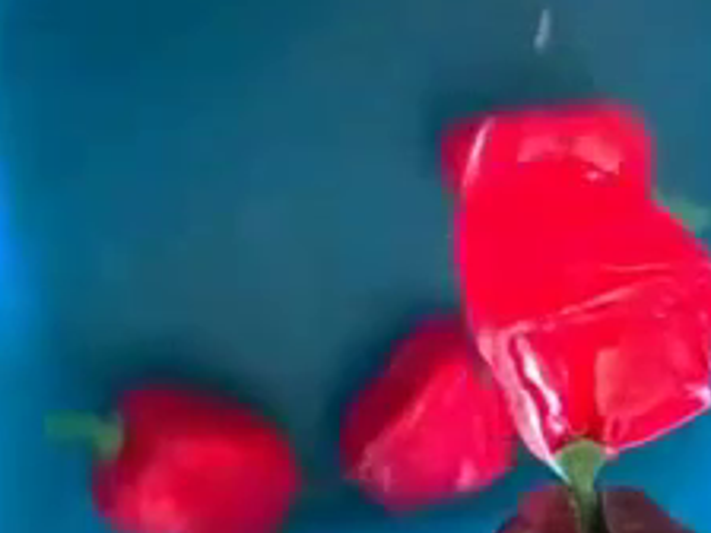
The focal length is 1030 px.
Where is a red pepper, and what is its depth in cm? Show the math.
Position in the image: (423, 445)
Edge pixels: (387, 362), (454, 496)
Apparent size = √((454 - 387)² + (496 - 362)²) = 150 px
Real size ≈ 2.8 cm
Distance = focal length · real size / apparent size = 1030 · 2.8 / 150 = 19.2 cm
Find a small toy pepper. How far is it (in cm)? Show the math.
Position in the image: (198, 474)
Edge pixels: (96, 507), (281, 433)
Apparent size = √((281 - 96)² + (507 - 433)²) = 199 px
Real size ≈ 3.5 cm
Distance = focal length · real size / apparent size = 1030 · 3.5 / 199 = 18.1 cm
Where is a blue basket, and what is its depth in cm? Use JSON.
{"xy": [134, 46], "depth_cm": 17.6}
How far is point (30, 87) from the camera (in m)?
0.173
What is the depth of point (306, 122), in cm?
18.9
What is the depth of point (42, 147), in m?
0.177
